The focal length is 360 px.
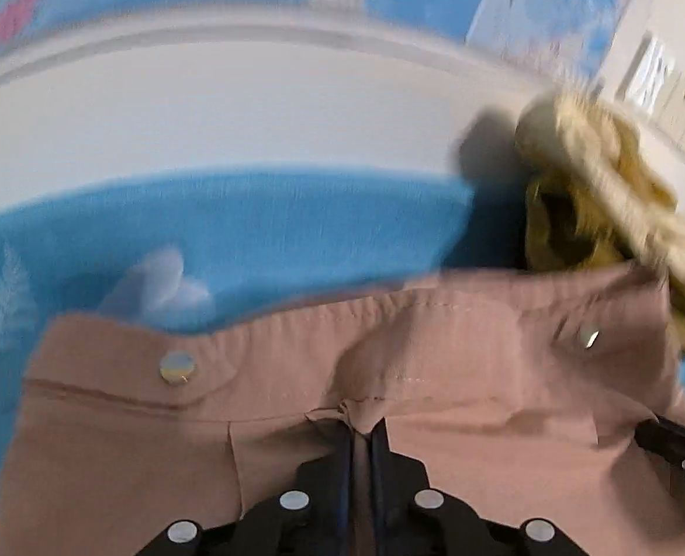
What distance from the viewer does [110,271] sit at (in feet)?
0.69

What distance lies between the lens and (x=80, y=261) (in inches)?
7.77

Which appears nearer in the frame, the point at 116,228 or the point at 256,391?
the point at 256,391

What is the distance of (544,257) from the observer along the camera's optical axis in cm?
23.4

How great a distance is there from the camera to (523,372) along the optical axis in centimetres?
16.9

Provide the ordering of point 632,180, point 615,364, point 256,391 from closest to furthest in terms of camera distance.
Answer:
point 256,391
point 615,364
point 632,180

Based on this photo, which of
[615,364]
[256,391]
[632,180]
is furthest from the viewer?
[632,180]

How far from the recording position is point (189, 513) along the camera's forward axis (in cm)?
9.5

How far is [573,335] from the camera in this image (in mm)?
184

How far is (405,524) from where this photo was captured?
6.6 cm

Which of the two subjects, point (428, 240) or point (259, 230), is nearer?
point (259, 230)

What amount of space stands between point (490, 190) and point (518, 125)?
0.07m

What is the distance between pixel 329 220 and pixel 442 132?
4.25 inches

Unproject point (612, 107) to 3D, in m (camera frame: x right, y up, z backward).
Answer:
(0.252, 0.182, -0.245)

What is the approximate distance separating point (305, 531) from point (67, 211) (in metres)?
0.23

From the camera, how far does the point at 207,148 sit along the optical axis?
0.21 meters

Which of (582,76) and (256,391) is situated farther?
(582,76)

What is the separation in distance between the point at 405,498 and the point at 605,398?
0.17 metres

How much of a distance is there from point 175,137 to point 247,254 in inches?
3.72

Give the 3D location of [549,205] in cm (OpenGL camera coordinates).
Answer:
(15.0, 5.9, -23.1)

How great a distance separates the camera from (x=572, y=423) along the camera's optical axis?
0.495ft

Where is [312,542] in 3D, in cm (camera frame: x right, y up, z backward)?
(-0.7, -5.5, -6.1)

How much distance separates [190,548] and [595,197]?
28.0 centimetres
